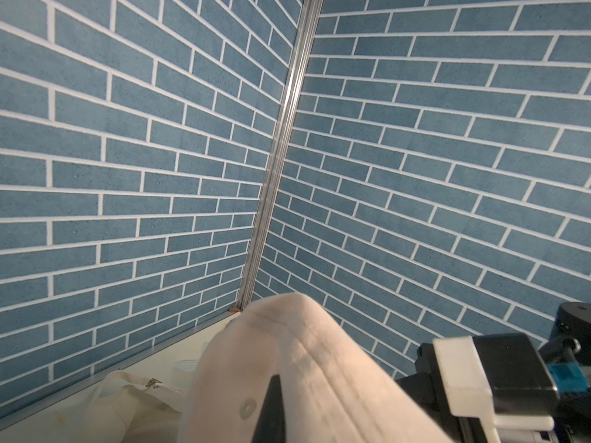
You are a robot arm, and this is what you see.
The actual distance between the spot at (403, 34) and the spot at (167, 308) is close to 79cm.
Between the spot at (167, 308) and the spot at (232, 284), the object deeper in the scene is the spot at (232, 284).
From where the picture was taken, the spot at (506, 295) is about 49cm away.
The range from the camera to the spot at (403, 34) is 56cm.
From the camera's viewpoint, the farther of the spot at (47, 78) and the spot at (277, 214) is the spot at (277, 214).
